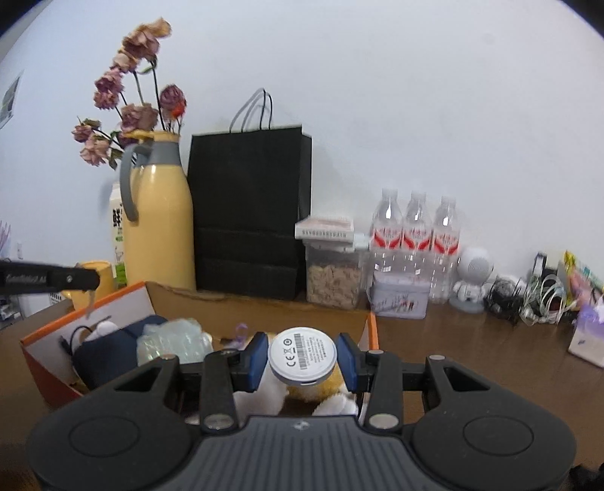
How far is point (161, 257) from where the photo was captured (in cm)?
43.5

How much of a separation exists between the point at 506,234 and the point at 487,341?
0.294m

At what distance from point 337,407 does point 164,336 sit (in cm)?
15.5

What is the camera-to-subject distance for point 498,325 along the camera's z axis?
0.444 meters

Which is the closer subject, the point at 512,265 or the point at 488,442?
the point at 488,442

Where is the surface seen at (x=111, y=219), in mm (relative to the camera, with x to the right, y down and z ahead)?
(-425, -118, 509)

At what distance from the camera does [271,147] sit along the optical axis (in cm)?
48.0

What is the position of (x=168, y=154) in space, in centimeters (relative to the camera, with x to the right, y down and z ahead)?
(-23.6, -20.7, 42.1)

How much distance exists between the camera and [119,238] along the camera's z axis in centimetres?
52.7

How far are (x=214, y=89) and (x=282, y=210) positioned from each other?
0.402 m

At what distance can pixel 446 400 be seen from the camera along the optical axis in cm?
6.0

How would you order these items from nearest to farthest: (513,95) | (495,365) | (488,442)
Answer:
1. (488,442)
2. (495,365)
3. (513,95)

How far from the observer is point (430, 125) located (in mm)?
505

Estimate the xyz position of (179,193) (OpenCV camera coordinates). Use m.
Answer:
(-0.213, -0.136, 0.439)

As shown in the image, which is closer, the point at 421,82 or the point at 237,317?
the point at 237,317

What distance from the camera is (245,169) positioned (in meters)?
0.508

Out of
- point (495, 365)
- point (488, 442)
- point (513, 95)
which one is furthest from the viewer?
point (513, 95)

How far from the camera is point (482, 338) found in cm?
39.8

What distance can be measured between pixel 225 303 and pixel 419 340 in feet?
0.958

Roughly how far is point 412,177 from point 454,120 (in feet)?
0.582

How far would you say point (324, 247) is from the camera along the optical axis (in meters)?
0.478

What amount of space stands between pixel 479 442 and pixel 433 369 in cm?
3.8

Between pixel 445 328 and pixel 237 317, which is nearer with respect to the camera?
pixel 237 317
